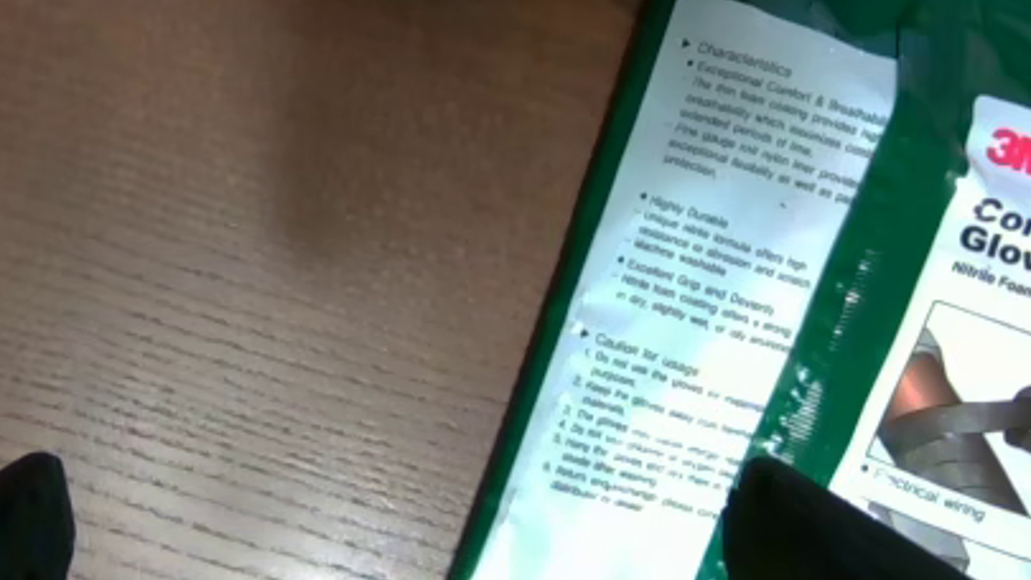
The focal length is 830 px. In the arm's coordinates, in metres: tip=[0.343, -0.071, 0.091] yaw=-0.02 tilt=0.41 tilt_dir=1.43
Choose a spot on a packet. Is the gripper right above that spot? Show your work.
Packet: pixel (932, 212)
Going straight down, the gripper lands at: (367, 328)
Error right in the picture ≈ 0.121 m
Error up in the picture ≈ 0.030 m
Picture right, in the arm's axes = (cos(yaw), sin(yaw)) = (cos(-0.02), sin(-0.02)) = (1.000, -0.020)
Picture up, in the arm's axes = (-sin(yaw), cos(yaw)) = (0.020, 1.000)
Move = error right · picture right + error up · picture up = 0.121 · (1.000, -0.020) + 0.030 · (0.020, 1.000) = (0.122, 0.028) m
Target = tip + move = (0.343, -0.071) + (0.122, 0.028) = (0.465, -0.043) m
Distance to move = √(0.122² + 0.028²) = 0.125 m
Lined up (within 0.02 m)? 0.125 ≥ 0.02, so no
